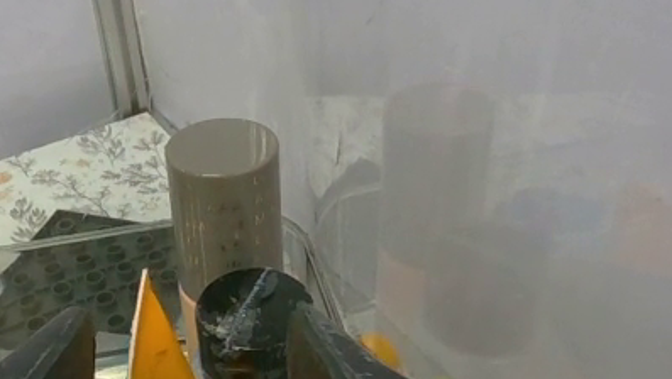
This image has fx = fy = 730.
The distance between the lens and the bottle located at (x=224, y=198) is 18.5 centimetres.
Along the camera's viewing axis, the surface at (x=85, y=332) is 12.6 centimetres out.
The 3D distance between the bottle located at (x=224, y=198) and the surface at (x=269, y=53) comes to 30.5 centimetres.
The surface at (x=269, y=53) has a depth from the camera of 47.6 centimetres.
